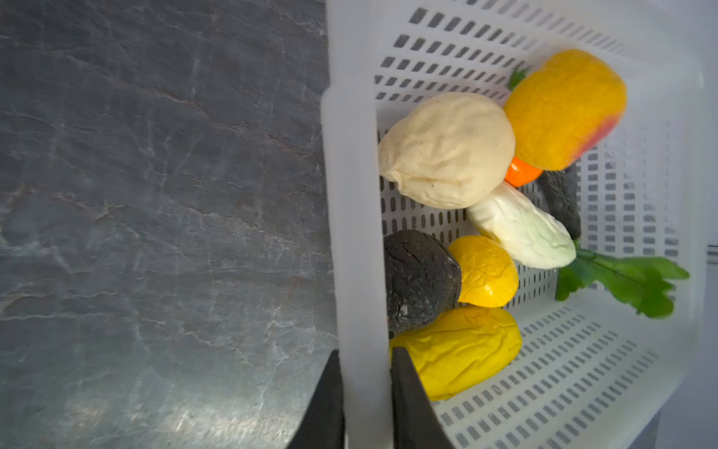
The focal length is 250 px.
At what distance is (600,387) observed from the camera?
198mm

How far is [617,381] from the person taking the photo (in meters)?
0.20

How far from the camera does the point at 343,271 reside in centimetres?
7.0

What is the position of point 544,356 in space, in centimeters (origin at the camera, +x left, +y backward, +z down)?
(-15.5, -21.6, 10.9)

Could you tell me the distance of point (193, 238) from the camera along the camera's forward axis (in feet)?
0.50

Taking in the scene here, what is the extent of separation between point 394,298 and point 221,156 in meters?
0.13

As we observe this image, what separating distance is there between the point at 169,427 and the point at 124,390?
0.107 ft

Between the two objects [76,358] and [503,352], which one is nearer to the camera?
[76,358]

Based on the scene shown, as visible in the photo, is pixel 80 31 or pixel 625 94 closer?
pixel 80 31

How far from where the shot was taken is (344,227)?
0.07 m

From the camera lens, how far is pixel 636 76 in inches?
8.13

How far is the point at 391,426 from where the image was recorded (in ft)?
0.23

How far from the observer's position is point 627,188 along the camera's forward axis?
245 mm

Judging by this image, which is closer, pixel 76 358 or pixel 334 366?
pixel 334 366

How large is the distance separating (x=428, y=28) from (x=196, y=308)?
0.19 meters

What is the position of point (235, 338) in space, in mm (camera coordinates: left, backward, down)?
(82, -162, 70)

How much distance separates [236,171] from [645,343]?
0.38 metres

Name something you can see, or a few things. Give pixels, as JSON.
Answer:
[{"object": "white perforated basket", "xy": [349, 194]}]
